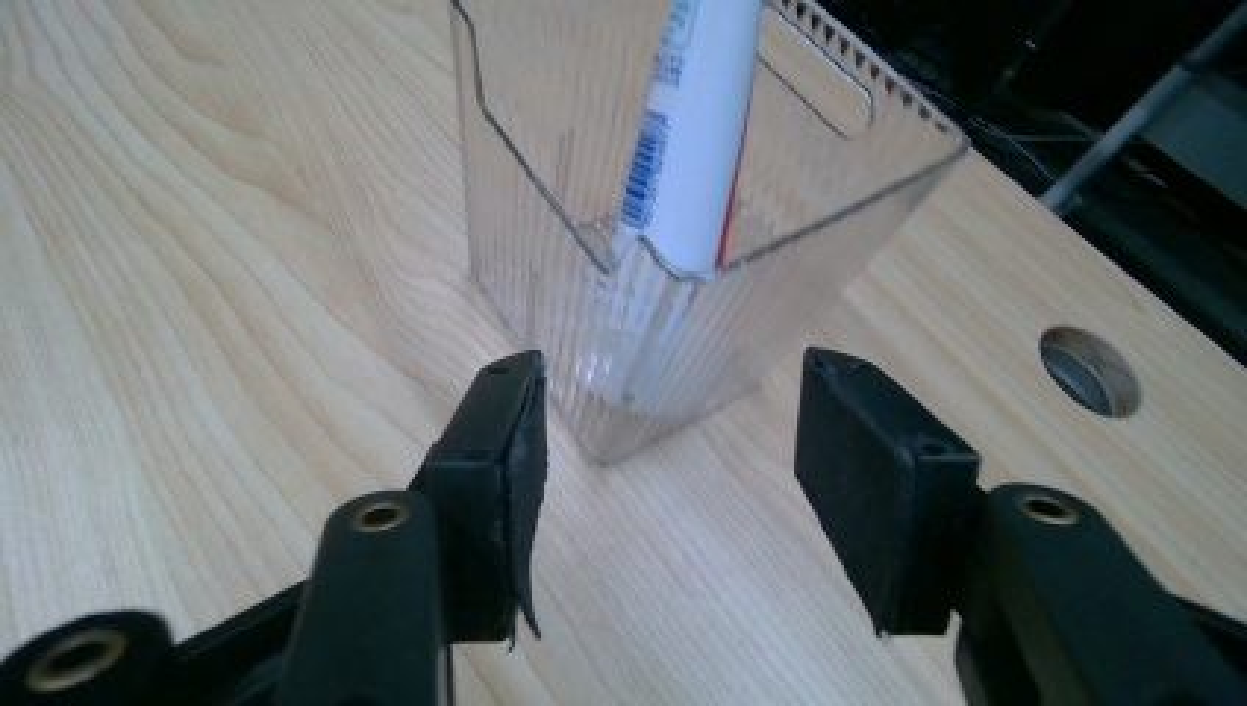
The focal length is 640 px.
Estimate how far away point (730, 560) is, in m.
0.206
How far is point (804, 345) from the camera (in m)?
0.264
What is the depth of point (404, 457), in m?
0.203
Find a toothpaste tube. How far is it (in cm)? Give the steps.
Pixel: (689, 136)
Endpoints: (643, 124), (742, 140)
Size in pixels = √((742 - 643)² + (140 - 124)²) = 100 px
Real size ≈ 2.7 cm
Distance from the camera = focal length · real size / size in pixels = 640 · 2.7 / 100 = 17.3 cm
